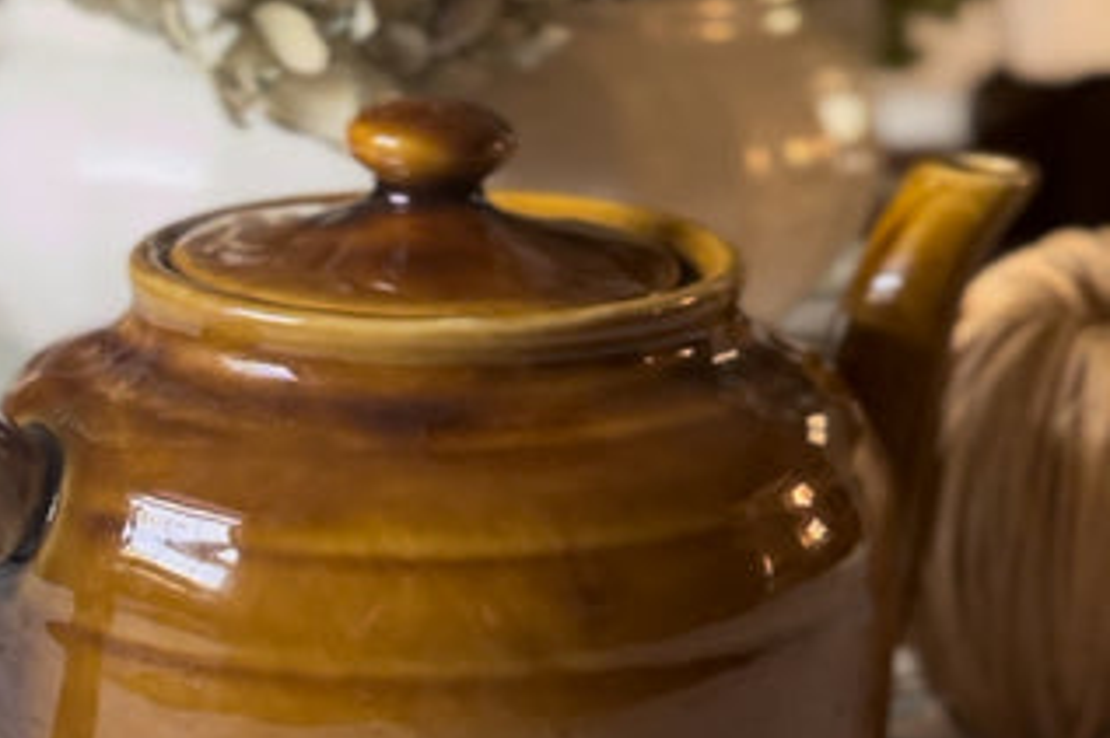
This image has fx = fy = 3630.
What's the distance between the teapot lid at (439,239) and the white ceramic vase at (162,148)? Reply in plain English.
They're about 194 mm apart.
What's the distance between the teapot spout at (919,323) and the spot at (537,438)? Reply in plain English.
They're about 105 mm apart.
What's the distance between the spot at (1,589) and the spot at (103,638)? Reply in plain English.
They're about 25 mm apart.
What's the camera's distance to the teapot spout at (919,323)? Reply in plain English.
597 mm, roughly.
